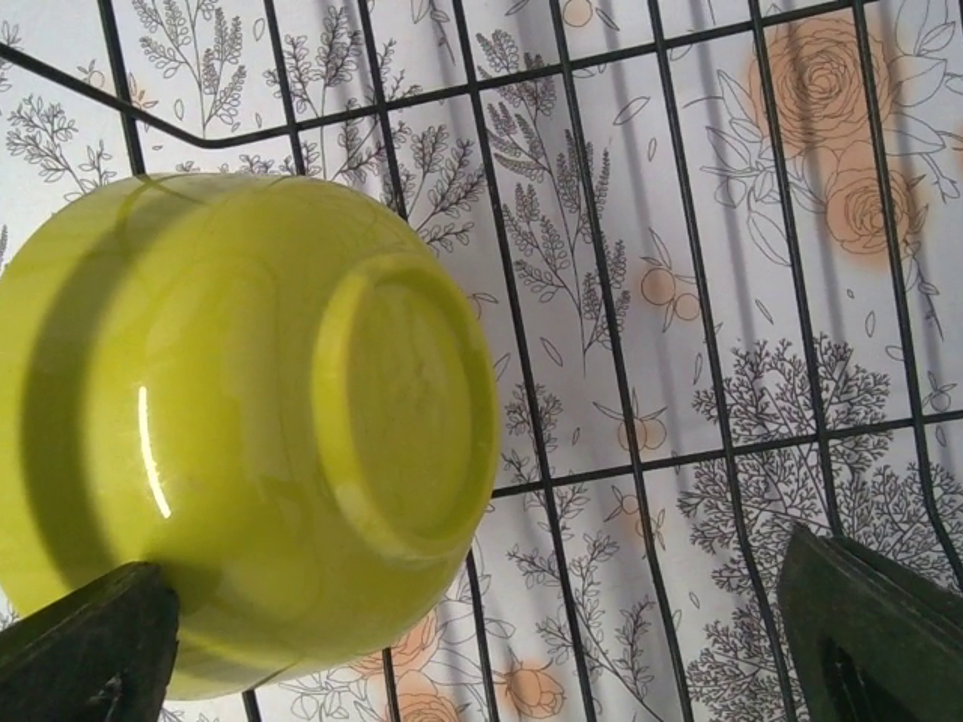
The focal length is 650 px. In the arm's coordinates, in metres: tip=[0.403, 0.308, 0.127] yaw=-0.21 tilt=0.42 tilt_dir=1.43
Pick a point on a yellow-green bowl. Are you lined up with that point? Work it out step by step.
Yellow-green bowl: at (230, 427)
Going straight down, the gripper lands at: (481, 537)
Offset right in the picture ≈ -0.035 m
Offset up in the picture ≈ 0.025 m
Picture right, in the arm's axes = (cos(yaw), sin(yaw)) = (cos(-0.21), sin(-0.21)) = (0.978, -0.208)
Picture up, in the arm's axes = (-sin(yaw), cos(yaw)) = (0.208, 0.978)
Move = offset right * picture right + offset up * picture up = -0.035 * (0.978, -0.208) + 0.025 * (0.208, 0.978) = (-0.029, 0.032) m
New position = tip + move = (0.403, 0.308) + (-0.029, 0.032) = (0.374, 0.340) m
Distance to move = sqrt((-0.029)^2 + 0.032^2) = 0.043 m
Lined up (within 0.02 m)? 0.043 >= 0.02, so no
